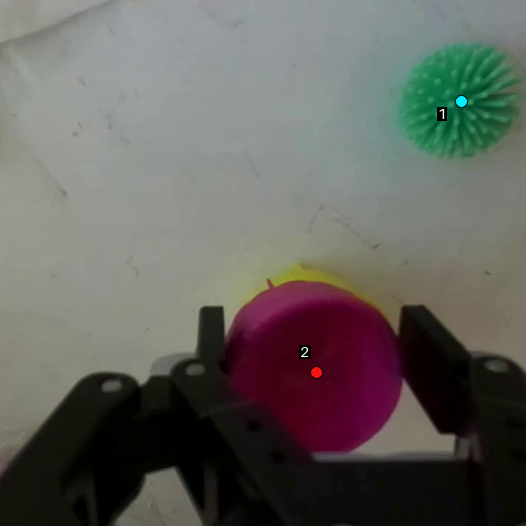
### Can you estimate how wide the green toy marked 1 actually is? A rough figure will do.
40 mm

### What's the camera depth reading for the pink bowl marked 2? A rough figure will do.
182 mm

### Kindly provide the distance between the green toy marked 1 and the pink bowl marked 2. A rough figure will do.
104 mm

